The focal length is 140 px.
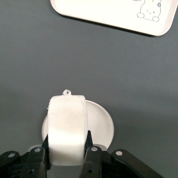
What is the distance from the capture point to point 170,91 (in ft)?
1.416

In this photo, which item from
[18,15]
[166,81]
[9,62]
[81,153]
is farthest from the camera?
[166,81]

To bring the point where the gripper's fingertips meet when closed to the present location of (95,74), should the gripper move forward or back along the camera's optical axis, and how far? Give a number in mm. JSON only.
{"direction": "forward", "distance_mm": 234}

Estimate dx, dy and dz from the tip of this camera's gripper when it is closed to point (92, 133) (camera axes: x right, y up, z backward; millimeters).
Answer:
(32, -66, -263)

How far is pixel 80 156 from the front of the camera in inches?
5.28

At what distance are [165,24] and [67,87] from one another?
302 millimetres

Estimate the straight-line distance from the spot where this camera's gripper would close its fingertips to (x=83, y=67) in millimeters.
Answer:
258

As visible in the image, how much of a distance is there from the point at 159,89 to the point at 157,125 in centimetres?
11.4

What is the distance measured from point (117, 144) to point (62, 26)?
37.8cm

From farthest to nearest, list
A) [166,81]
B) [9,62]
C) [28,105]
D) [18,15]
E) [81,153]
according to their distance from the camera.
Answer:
[166,81], [28,105], [9,62], [18,15], [81,153]

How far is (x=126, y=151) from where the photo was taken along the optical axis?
0.115 meters

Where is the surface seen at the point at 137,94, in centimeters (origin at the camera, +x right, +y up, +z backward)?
(13.8, -1.7, -42.3)

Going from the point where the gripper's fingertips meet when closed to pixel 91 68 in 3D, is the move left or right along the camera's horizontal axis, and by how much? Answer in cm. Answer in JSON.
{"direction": "right", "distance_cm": 2.9}

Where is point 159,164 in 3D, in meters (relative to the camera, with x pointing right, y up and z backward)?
(0.234, -0.251, -0.488)

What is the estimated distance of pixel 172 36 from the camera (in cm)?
39.6

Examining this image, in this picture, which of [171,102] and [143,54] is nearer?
[143,54]

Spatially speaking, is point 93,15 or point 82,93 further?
point 82,93

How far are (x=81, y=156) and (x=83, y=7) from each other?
339 millimetres

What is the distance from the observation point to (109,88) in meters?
0.410

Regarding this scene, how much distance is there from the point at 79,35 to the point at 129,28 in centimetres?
12.7

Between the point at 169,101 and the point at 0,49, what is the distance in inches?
19.37

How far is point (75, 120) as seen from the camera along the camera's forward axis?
0.461 ft

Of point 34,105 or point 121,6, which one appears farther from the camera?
point 34,105

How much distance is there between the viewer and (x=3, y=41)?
0.351 m

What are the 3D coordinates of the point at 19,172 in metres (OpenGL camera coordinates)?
(-0.051, -0.062, -0.101)

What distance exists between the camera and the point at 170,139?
47.0cm

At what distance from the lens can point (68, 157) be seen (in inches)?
5.22
